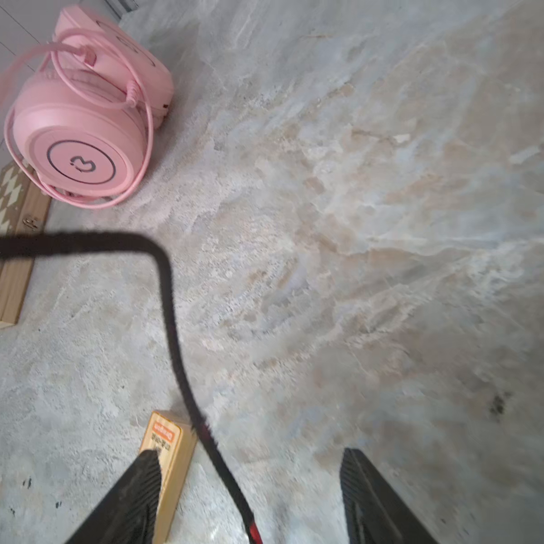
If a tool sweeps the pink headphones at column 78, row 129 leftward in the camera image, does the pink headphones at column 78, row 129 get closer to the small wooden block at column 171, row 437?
No
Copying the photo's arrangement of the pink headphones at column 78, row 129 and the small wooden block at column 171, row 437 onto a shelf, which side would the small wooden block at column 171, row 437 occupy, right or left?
Right
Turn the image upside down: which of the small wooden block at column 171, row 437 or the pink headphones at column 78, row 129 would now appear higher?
The small wooden block
